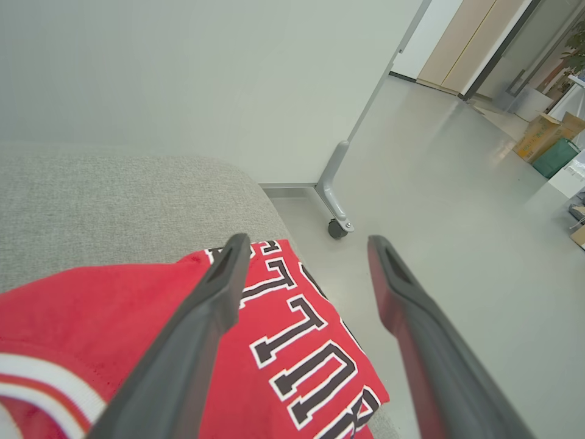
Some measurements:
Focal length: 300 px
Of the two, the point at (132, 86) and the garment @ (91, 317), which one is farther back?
the point at (132, 86)
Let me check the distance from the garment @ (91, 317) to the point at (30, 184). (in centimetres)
roughly 18.5 centimetres
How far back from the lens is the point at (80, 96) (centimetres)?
roughly 49.7 centimetres
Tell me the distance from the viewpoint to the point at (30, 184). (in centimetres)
roughly 25.6 centimetres
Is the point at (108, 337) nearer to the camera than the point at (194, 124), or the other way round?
the point at (108, 337)
